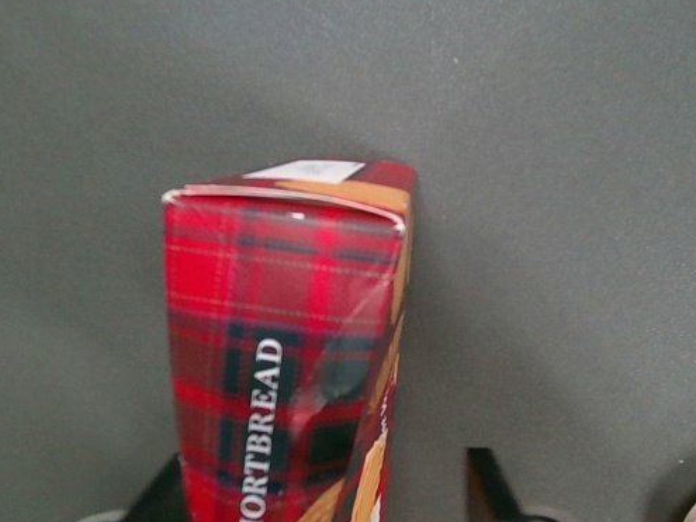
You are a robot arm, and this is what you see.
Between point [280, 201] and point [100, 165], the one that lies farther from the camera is point [100, 165].
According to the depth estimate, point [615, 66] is 174 millimetres from the camera.
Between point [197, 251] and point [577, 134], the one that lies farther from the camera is point [577, 134].
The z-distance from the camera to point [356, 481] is 115 millimetres.
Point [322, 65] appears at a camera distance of 183 millimetres.
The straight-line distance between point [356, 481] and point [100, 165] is 146 millimetres.
